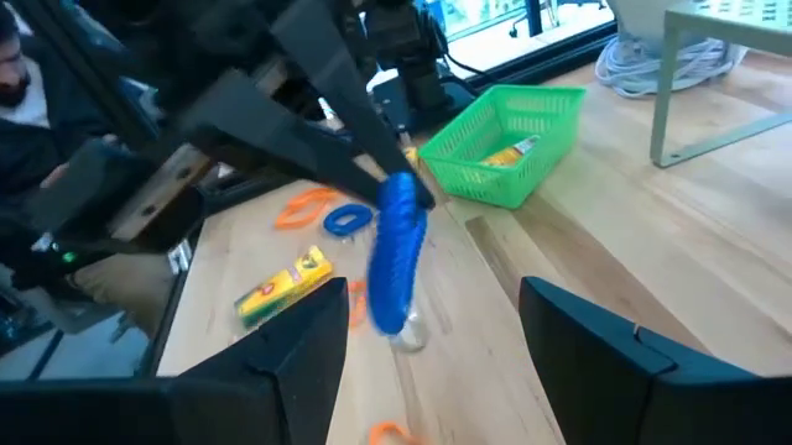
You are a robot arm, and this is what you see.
Operator: How far should the jaws open to grab the blue coil @ (402, 215)? Measure in millimeters. Roughly is fine. Tell me briefly.
Robot: About 13 mm across.
Operator: If you measured the blue coil @ (402, 215) with a tape, what would you get along its longest side? Measure in millimeters. Roughly is fine. Tell me briefly.
Robot: Looks like 50 mm.
Operator: Between the blue coil @ (402, 215) and the yellow crayon box @ (279, 292), what's the distance? Measure in millimeters. Roughly is fine. Tell me briefly.
Robot: Approximately 288 mm.
Operator: Ranking the blue coil @ (402, 215) and the yellow crayon box @ (279, 292) by distance from the camera, which comes out farther? Answer in a sentence.
Robot: The yellow crayon box lies farther out.
